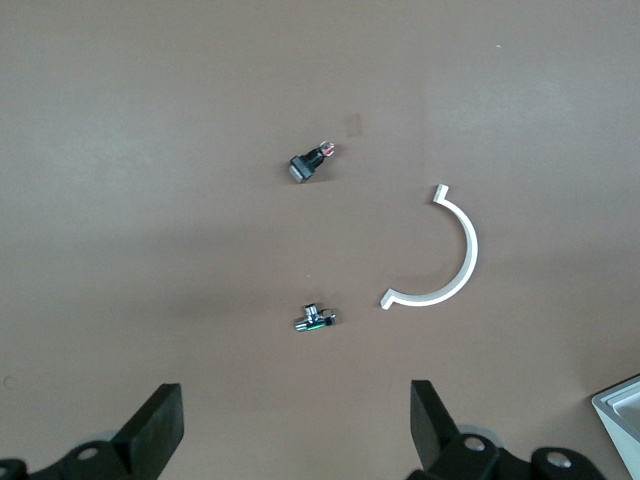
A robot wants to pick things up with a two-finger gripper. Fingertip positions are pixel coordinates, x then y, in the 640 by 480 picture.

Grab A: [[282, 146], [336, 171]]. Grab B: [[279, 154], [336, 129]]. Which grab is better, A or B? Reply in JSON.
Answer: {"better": "A", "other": "slips"}

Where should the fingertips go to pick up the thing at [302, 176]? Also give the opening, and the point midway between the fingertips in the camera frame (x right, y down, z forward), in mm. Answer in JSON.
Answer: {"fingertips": [[296, 144], [323, 181]], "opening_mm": 62, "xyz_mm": [-18, -111, 530]}

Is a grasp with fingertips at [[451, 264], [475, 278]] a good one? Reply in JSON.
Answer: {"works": true}

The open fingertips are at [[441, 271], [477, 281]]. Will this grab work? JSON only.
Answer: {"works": true}

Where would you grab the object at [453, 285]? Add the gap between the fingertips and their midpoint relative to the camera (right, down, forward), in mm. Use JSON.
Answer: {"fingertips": [[454, 266], [473, 274]], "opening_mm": 31, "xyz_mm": [203, 38, 557]}

